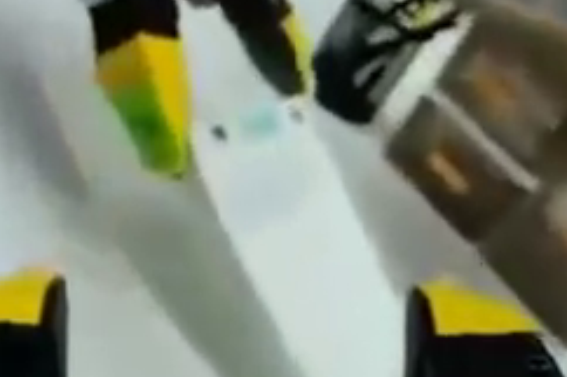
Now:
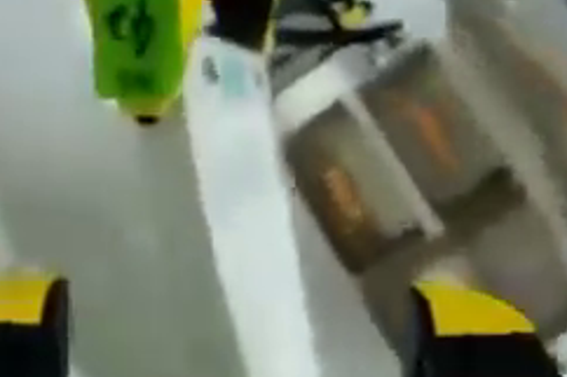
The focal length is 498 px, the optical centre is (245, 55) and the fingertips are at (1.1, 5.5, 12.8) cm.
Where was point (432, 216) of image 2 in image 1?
[526, 174]
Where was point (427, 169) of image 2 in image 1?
[511, 132]
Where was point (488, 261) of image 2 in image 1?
out of view
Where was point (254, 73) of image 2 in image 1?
[290, 112]
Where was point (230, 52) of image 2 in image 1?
[263, 111]
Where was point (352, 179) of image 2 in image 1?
[451, 155]
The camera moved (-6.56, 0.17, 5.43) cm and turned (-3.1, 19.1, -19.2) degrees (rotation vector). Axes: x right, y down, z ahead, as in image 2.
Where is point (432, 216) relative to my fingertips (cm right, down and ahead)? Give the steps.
Match in image 1: (526, 174)
Lens distortion: too large to triangulate
Depth ≈ 28.6 cm
Right of the camera ≈ 11.8 cm
Down from the camera ≈ 10.2 cm
Offset = (right, down, depth) − fingertips = (11.8, 10.2, 28.6) − (1.1, 5.5, 12.8) = (10.7, 4.7, 15.8) cm
Between the fingers? no
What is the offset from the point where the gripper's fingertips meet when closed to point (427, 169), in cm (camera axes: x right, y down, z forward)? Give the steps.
Match in image 1: (511, 132)
Lens distortion: too large to triangulate
Depth ≈ 29.3 cm
Right of the camera ≈ 11.5 cm
Down from the camera ≈ 7.2 cm
Offset = (right, down, depth) − fingertips = (11.5, 7.2, 29.3) − (1.1, 5.5, 12.8) = (10.4, 1.7, 16.5) cm
Between the fingers? no
